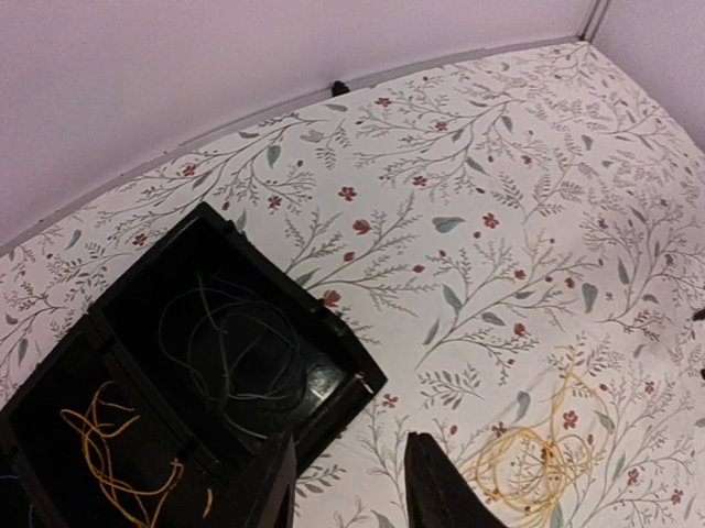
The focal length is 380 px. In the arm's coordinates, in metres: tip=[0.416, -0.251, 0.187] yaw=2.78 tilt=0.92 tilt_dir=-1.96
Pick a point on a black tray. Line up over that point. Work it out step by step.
Black tray: at (202, 255)
Going straight down, the gripper lands at: (341, 441)
Error right in the image ≈ -0.110 m
Error up in the image ≈ 0.134 m
Image right, in the arm's axes = (cos(yaw), sin(yaw)) = (cos(2.78), sin(2.78)) = (-0.935, 0.354)
Image up, in the arm's axes = (-sin(yaw), cos(yaw)) = (-0.354, -0.935)
Move = error right × image right + error up × image up = -0.110 × (-0.935, 0.354) + 0.134 × (-0.354, -0.935) = (0.055, -0.164) m
Goal = tip + move = (0.416, -0.251) + (0.055, -0.164) = (0.471, -0.415) m
Length of the move = √(0.055² + (-0.164)²) = 0.173 m
Already lined up (within 0.02 m)? 0.173 ≥ 0.02, so no
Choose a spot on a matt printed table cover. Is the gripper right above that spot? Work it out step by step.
Matt printed table cover: at (492, 213)
Going straight down, the gripper lands at: (341, 441)
Error right in the image ≈ 0.149 m
Error up in the image ≈ 0.204 m
Image right, in the arm's axes = (cos(yaw), sin(yaw)) = (cos(2.78), sin(2.78)) = (-0.935, 0.354)
Image up, in the arm's axes = (-sin(yaw), cos(yaw)) = (-0.354, -0.935)
Move = error right × image right + error up × image up = 0.149 × (-0.935, 0.354) + 0.204 × (-0.354, -0.935) = (-0.212, -0.138) m
Goal = tip + move = (0.416, -0.251) + (-0.212, -0.138) = (0.204, -0.389) m
Length of the move = √((-0.212)² + (-0.138)²) = 0.253 m
Lined up (within 0.02 m)? 0.253 ≥ 0.02, so no
